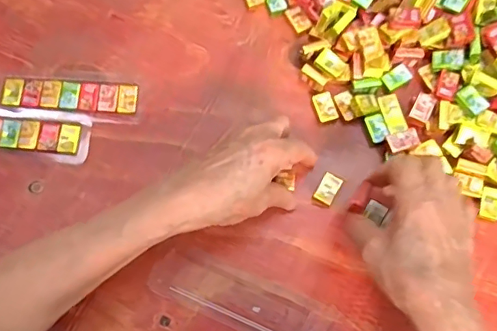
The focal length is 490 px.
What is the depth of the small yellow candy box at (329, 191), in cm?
41.5
